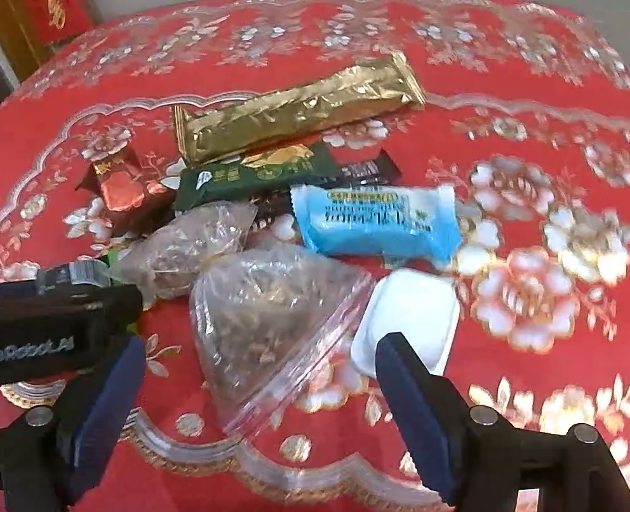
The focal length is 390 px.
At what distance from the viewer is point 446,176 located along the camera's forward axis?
0.749 feet

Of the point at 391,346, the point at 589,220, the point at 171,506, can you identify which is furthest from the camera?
the point at 589,220

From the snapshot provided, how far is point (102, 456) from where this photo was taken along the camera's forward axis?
0.233ft

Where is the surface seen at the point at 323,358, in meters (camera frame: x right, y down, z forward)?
(0.005, 0.046, 0.170)

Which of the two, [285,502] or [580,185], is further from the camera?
[580,185]

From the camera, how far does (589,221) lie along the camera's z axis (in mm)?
197

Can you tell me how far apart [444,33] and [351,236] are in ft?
1.011

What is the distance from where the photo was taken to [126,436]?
151 millimetres

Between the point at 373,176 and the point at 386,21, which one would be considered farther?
the point at 386,21

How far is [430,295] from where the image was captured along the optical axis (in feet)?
0.540

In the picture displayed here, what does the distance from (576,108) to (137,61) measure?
18.17 inches

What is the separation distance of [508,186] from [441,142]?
56mm

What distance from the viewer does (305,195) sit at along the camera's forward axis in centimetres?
20.4

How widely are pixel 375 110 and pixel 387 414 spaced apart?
0.200 meters

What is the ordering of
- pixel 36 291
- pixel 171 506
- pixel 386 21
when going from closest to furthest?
pixel 171 506 < pixel 36 291 < pixel 386 21

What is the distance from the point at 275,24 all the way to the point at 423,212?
1.104ft

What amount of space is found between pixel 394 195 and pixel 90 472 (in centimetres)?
17.4

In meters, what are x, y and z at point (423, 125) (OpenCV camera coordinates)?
(0.079, -0.091, 0.260)

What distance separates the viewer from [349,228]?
0.599 ft

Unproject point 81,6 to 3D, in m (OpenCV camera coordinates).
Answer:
(-0.399, -0.446, 0.495)

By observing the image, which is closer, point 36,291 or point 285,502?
point 285,502

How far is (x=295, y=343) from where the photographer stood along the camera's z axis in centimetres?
15.6

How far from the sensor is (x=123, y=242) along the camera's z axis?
0.220 m
